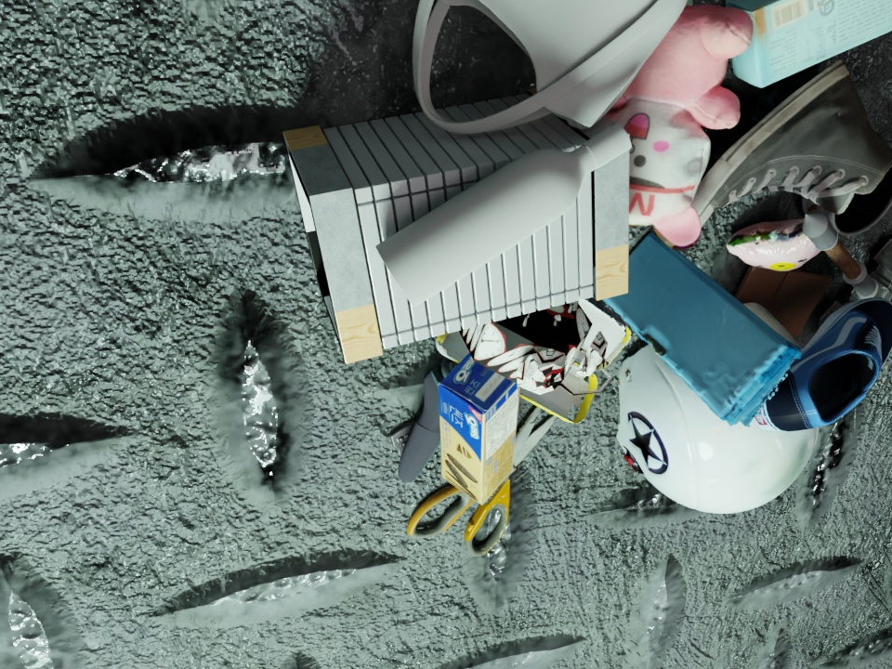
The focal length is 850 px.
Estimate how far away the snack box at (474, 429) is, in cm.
84.5
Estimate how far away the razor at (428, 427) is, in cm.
87.4
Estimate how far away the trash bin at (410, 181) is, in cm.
71.6
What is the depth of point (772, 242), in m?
0.900
